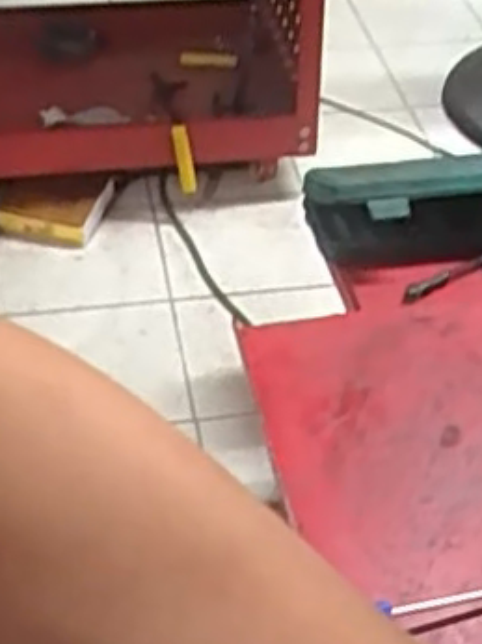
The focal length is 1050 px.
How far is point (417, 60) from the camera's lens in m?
1.700

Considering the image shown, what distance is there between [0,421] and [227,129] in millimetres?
1055

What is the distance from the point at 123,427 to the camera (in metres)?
0.277

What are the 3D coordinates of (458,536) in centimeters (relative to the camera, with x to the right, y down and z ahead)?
(15.6, 15.3, 73.1)

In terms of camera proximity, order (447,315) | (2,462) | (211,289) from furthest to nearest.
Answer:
1. (211,289)
2. (447,315)
3. (2,462)

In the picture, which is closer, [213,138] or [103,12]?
[213,138]

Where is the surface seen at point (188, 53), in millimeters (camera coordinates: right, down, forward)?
(-66, -348, 1449)

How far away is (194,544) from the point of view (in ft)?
0.862

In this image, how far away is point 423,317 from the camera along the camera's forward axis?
91.2 centimetres

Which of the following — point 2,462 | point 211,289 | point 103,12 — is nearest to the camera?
point 2,462

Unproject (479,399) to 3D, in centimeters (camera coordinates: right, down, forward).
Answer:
(19.1, 6.1, 83.1)

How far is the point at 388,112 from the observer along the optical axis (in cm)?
148.3

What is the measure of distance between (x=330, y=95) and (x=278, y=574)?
1.294 metres

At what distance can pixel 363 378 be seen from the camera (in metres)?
0.855

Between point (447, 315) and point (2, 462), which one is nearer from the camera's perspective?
point (2, 462)

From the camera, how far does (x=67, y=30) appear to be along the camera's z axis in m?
1.481

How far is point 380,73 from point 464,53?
144 mm

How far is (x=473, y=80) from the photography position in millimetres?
1483

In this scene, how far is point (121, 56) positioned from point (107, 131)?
241 mm

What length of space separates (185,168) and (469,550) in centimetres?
73.4

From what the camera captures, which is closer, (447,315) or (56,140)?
(447,315)

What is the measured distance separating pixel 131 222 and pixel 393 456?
1.994 ft

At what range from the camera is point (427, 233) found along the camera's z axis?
959 mm
